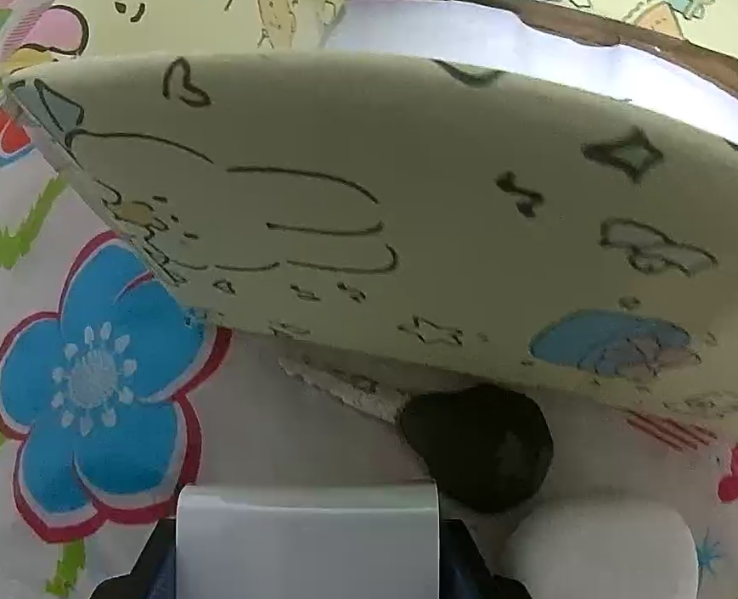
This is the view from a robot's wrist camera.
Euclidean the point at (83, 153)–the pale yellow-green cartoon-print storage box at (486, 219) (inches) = 2.2
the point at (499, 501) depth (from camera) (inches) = 4.7
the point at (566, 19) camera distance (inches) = 6.8
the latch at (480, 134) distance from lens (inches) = no latch in view
